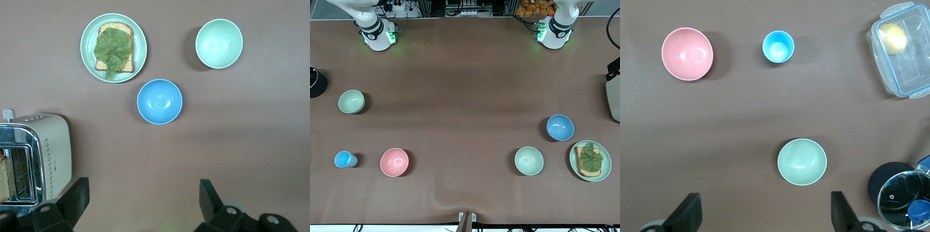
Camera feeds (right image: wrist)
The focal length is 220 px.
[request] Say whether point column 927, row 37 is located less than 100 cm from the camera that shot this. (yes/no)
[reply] yes
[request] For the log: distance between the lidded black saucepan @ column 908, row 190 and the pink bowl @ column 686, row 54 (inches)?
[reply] Close to 28.5 in.
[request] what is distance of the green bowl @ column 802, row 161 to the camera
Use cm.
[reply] About 65.4 cm.
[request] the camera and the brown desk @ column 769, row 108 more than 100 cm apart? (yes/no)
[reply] no
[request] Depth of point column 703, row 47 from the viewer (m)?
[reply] Maybe 0.602 m.
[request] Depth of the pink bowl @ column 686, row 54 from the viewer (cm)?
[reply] The depth is 61.0 cm.
